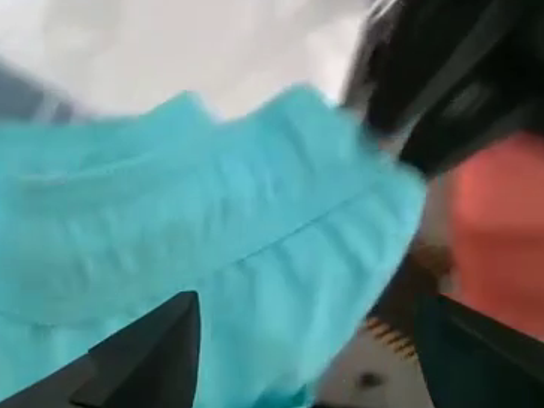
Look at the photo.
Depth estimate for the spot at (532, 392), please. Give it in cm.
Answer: roughly 6.6 cm
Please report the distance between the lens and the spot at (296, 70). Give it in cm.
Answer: roughly 44.5 cm
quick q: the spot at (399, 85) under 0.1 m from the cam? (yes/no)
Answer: no
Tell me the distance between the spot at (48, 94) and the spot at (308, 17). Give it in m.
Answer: roughly 0.283 m
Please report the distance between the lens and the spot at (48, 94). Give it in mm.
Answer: roughly 277 mm
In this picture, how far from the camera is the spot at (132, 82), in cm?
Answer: roughly 32.6 cm
